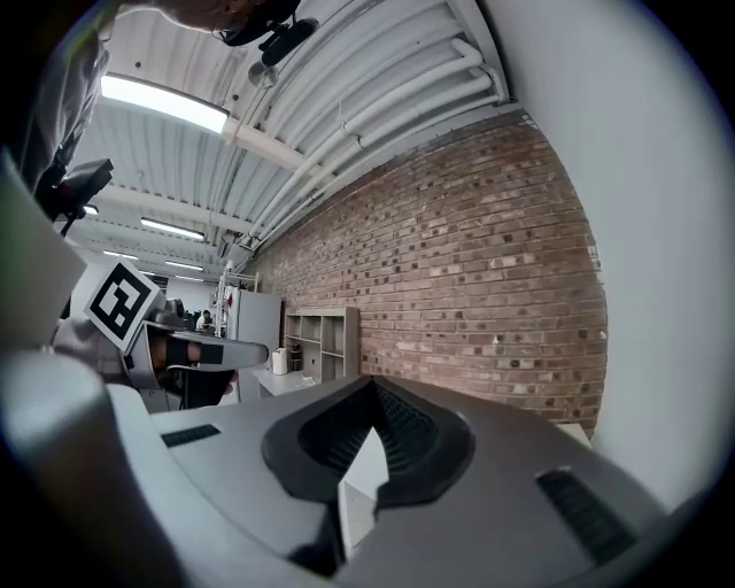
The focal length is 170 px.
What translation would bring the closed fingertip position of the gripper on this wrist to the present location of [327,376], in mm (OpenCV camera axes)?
(-326, 584, 1135)

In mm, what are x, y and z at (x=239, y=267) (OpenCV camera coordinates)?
(-3372, -669, 3813)

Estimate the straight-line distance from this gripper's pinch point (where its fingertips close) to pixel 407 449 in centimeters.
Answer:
5.2

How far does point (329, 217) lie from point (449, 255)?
1295 millimetres

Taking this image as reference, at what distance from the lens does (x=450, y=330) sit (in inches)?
32.58

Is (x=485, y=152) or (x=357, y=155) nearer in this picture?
(x=485, y=152)

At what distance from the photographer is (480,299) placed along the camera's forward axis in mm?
754

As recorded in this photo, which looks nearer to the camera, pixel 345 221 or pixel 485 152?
pixel 485 152

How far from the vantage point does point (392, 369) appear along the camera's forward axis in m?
1.008

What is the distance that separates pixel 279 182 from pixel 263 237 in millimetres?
996

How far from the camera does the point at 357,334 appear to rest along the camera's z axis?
1196 millimetres

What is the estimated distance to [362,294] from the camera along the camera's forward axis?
1241 millimetres

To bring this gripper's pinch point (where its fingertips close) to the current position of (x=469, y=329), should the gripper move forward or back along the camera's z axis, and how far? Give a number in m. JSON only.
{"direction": "forward", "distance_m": 0.663}

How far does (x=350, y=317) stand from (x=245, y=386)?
149.2 centimetres

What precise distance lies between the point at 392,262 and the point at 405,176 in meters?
0.668

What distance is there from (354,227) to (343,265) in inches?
12.95

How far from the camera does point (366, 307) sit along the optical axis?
1199 mm

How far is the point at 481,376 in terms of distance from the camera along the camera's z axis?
0.696 meters

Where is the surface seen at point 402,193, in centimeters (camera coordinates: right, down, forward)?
(22.0, -70.6, 112.7)

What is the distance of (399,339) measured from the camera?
3.303 feet

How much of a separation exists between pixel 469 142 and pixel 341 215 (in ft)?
3.870

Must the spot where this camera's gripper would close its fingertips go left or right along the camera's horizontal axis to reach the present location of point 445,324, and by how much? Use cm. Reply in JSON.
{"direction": "right", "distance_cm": 38.5}

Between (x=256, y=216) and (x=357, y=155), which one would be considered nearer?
(x=357, y=155)

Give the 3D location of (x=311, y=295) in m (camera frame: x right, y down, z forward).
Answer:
(-0.587, 0.025, 1.664)

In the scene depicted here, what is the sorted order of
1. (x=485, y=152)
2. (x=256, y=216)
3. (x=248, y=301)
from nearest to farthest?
(x=485, y=152) < (x=248, y=301) < (x=256, y=216)

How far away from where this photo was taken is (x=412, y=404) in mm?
73

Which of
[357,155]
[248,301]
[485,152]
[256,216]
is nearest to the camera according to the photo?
[485,152]
